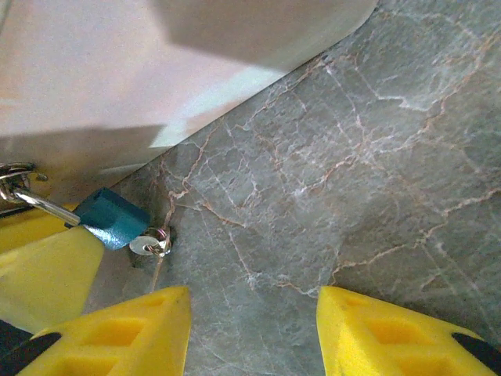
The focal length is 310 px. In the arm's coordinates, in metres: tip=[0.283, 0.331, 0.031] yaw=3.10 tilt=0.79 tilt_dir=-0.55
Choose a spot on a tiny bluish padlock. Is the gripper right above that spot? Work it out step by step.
Tiny bluish padlock: at (115, 221)
Going straight down, the gripper lands at: (282, 286)
Offset right in the picture ~ -0.070 m
Offset up in the picture ~ 0.016 m
Picture right, in the arm's axes = (cos(yaw), sin(yaw)) = (cos(3.10), sin(3.10)) = (-0.999, 0.042)
Picture up, in the arm's axes = (-sin(yaw), cos(yaw)) = (-0.042, -0.999)
Move = offset right * picture right + offset up * picture up = -0.070 * (-0.999, 0.042) + 0.016 * (-0.042, -0.999) = (0.069, -0.019) m
New position = tip + move = (0.283, 0.331) + (0.069, -0.019) = (0.352, 0.312) m
Distance to move = sqrt(0.069**2 + (-0.019)**2) = 0.072 m
Lined up (within 0.02 m)? 0.072 >= 0.02, so no
